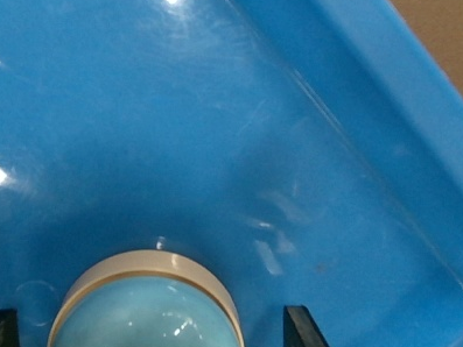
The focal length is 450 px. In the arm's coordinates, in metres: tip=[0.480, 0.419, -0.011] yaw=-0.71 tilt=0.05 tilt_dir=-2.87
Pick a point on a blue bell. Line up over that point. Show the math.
Blue bell: pixel (146, 342)
Spot straight below the gripper: (151, 316)
Error right in the picture ≈ 0.002 m
Error up in the picture ≈ 0.014 m, ignoring height (the point only appears below the landing spot because of the viewpoint)
Picture right, in the arm's axes = (cos(yaw), sin(yaw)) = (cos(-0.71), sin(-0.71)) = (0.758, -0.652)
Picture up, in the arm's axes = (-sin(yaw), cos(yaw)) = (0.652, 0.758)
Move = error right × picture right + error up × picture up = 0.002 × (0.758, -0.652) + 0.014 × (0.652, 0.758) = (0.011, 0.009) m
New position = tip + move = (0.480, 0.419) + (0.011, 0.009) = (0.491, 0.428) m
Length of the move = √(0.011² + 0.009²) = 0.014 m
Lined up to begin with (within 0.02 m)? 0.014 < 0.02, so yes
